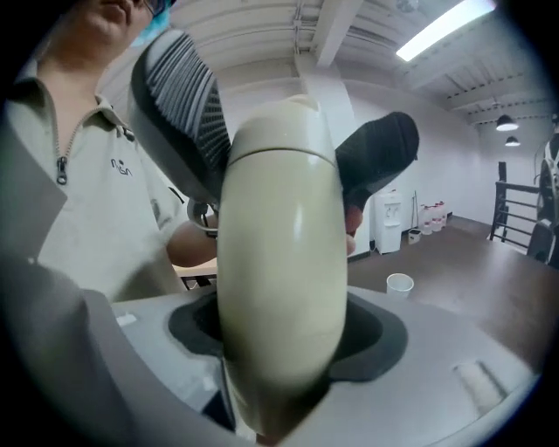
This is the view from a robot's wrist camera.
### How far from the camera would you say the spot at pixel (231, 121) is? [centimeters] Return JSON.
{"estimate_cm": 138.1}

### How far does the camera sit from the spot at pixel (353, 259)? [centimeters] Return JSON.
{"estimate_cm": 159.4}

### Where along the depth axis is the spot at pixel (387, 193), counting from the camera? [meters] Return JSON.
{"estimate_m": 1.389}

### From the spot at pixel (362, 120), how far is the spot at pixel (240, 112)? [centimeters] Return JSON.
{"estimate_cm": 162.0}

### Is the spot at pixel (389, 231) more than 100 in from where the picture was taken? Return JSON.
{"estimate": false}

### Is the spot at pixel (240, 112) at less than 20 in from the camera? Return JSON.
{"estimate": false}

